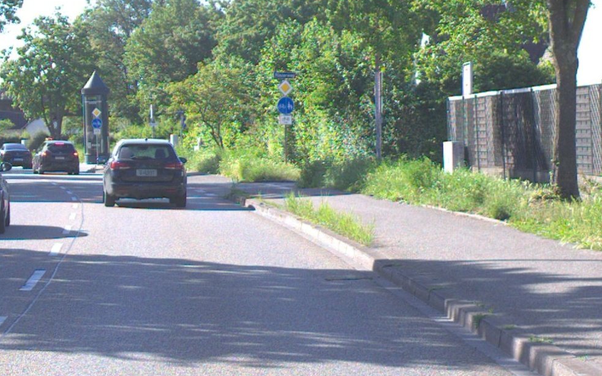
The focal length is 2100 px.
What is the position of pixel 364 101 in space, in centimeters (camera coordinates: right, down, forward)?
(217, -296, 7217)

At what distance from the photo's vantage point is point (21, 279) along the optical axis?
2221cm

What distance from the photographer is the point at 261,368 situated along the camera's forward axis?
45.6 feet

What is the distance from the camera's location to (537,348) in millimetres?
14117

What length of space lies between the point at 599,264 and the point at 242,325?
5.62 meters

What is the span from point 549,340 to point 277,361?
74.3 inches

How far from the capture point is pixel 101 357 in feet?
48.0

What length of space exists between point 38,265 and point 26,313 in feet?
21.6

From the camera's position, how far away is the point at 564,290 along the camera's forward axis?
18453 mm

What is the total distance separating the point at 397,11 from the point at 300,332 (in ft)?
111

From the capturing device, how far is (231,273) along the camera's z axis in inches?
918

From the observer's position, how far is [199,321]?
17391mm

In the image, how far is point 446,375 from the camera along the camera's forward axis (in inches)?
534

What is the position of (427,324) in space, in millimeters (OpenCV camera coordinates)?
(1035, 1112, 17297)

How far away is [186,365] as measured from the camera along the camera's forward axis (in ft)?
46.2

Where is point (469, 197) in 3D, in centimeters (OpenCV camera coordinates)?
(300, 17, 3745)
